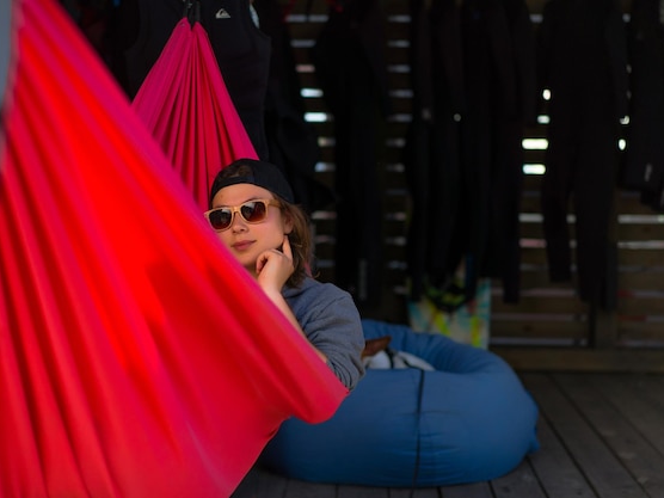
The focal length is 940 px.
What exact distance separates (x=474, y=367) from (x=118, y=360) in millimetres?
1789

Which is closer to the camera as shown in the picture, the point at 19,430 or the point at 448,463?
the point at 19,430

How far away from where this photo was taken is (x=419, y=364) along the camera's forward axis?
280cm

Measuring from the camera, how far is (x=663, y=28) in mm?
3126

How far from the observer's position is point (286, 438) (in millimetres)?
2430

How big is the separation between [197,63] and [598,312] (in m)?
2.52

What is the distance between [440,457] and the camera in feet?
7.73

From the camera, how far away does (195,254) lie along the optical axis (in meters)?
1.07

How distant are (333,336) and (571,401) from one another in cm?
212

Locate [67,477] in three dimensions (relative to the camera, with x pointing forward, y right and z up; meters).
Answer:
(1.07, -0.30, -0.26)

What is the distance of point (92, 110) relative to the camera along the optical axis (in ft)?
3.16

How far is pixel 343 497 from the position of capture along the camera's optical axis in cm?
232

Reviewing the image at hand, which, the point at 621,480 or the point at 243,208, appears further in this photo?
the point at 621,480

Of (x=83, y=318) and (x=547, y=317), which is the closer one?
(x=83, y=318)

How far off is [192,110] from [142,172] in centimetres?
62

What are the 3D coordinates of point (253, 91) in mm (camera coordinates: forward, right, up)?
(1830, -153, 308)

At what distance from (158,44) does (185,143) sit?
320 millimetres

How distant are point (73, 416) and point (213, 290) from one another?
21cm

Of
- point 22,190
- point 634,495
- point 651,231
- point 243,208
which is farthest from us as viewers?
point 651,231

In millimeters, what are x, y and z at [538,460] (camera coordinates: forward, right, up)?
(2585, 571, -586)

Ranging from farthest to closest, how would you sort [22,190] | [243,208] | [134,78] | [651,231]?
[651,231]
[134,78]
[243,208]
[22,190]

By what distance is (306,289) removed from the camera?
1.44 metres

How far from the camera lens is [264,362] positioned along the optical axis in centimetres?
113
